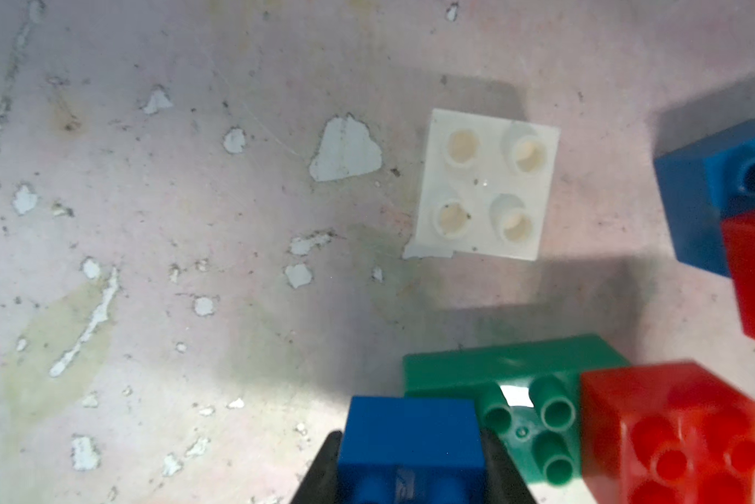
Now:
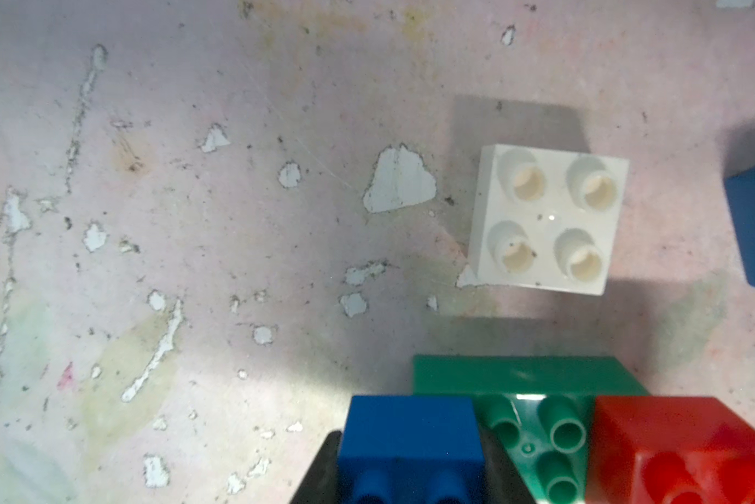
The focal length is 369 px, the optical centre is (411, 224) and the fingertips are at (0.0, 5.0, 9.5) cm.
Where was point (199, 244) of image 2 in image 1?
[138, 209]
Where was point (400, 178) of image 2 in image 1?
[346, 148]
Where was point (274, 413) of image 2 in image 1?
[214, 389]
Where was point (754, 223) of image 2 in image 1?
[679, 199]
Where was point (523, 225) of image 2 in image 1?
[458, 189]
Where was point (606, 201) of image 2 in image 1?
[537, 167]
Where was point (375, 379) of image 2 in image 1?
[320, 354]
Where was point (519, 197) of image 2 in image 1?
[455, 160]
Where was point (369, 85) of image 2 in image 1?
[316, 53]
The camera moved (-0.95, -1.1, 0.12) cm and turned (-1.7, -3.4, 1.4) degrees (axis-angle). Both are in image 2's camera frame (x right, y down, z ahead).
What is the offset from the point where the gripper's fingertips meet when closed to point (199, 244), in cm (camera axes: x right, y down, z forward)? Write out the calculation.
Match in image 1: (138, 209)
Lens distortion: small
Corrected for the turn = (138, 209) rotated by (1.7, 3.4, -1.4) degrees = (170, 205)
Shift in y = 205 - 244 = -39 px
Pixels from centre = 205 - 224 = -19 px
Depth = (focal length * move down - pixels from centre * move ahead) / shift = (369 * (-1.1) - (-19) * 0.12) / (-39) = (-405.9 - (-2.28)) / (-39) = -403.62 / (-39) = 10.3 cm
Right of the camera = (x - centre x) * depth / focal length = (199 - 411) * 10.3 / 369 = -5.9 cm
Down from the camera = (y - centre y) * depth / focal length = (244 - 224) * 10.3 / 369 = 0.6 cm
From the fingertips = (right, down, depth) - fingertips = (-5.9, 0.6, 10.3) - (0.0, 5.0, 9.5) = (-5.9, -4.4, 0.8) cm
Between the fingers? no
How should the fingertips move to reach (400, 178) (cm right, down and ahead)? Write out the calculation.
Match in image 1: (346, 148)
Lens distortion: small
Corrected for the turn = (346, 148) rotated by (1.7, 3.4, -1.4) degrees = (366, 139)
Shift in y = 139 - 178 = -39 px
Pixels from centre = 139 - 224 = -85 px
Depth = (focal length * move down - pixels from centre * move ahead) / shift = (369 * (-1.1) - (-85) * 0.12) / (-39) = (-405.9 - (-10.2)) / (-39) = -395.7 / (-39) = 10.1 cm
Right of the camera = (x - centre x) * depth / focal length = (400 - 411) * 10.1 / 369 = -0.3 cm
Down from the camera = (y - centre y) * depth / focal length = (178 - 224) * 10.1 / 369 = -1.3 cm
From the fingertips = (right, down, depth) - fingertips = (-0.3, -1.3, 10.1) - (0.0, 5.0, 9.5) = (-0.3, -6.3, 0.6) cm
Between the fingers? no
